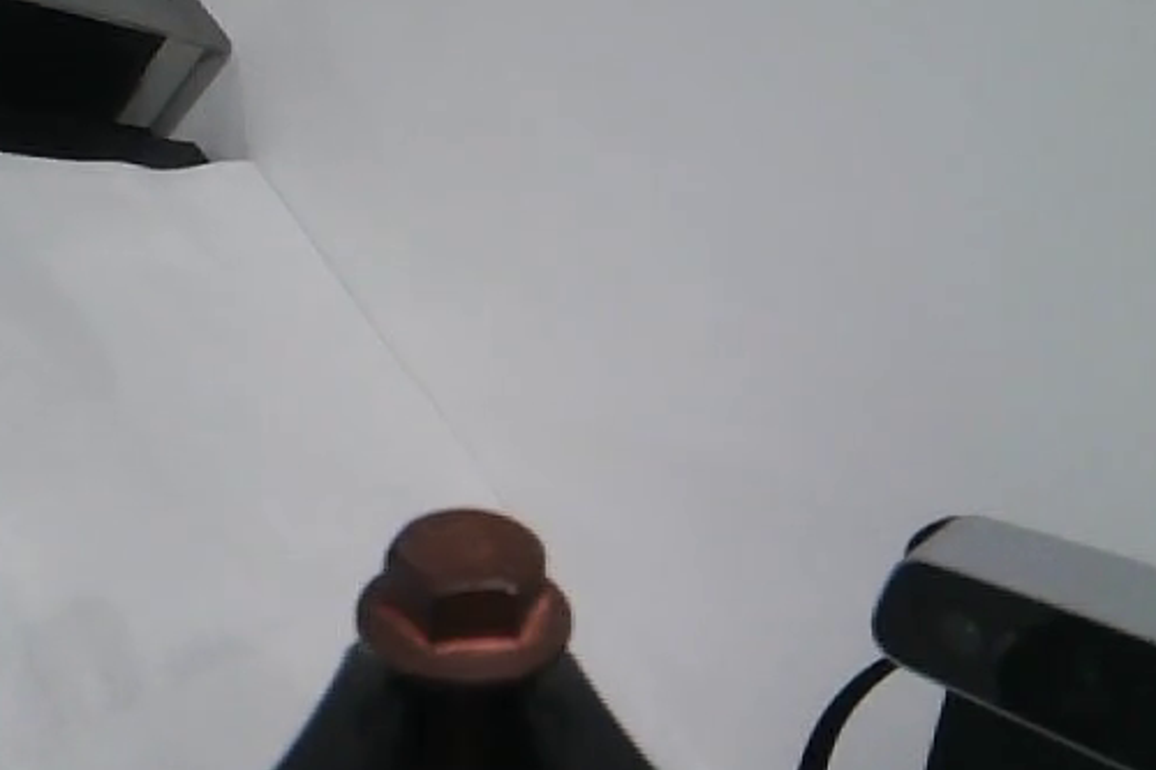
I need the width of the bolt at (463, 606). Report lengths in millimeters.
Around 19 millimeters.

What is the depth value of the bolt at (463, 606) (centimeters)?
Around 10.5 centimeters.

